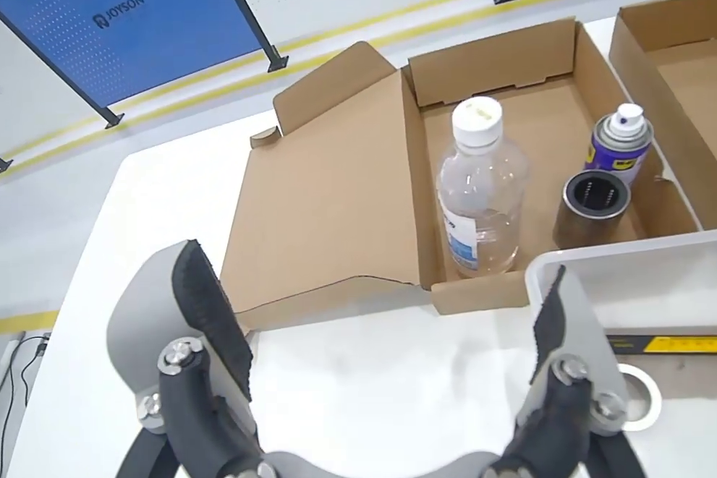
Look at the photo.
**Question:** the purple-banded metal spray can @ (620, 142) broader than 2 cm
True or false?
**Answer:** true

**Question:** the white cap @ (478, 116) broader than 1 cm
True or false?
**Answer:** true

**Question:** Find the depth of the white-capped bottle @ (482, 176). Tell me briefly.
**Answer:** 23 cm or so.

